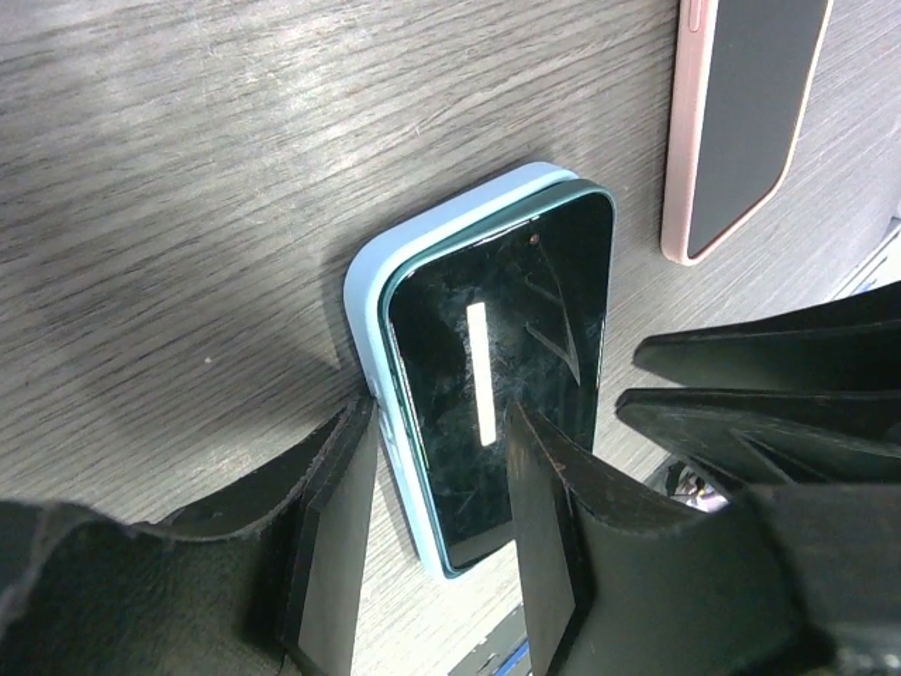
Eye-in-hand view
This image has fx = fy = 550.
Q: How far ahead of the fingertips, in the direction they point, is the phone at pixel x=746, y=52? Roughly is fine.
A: 0.10 m.
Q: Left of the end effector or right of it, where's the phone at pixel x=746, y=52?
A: Right.
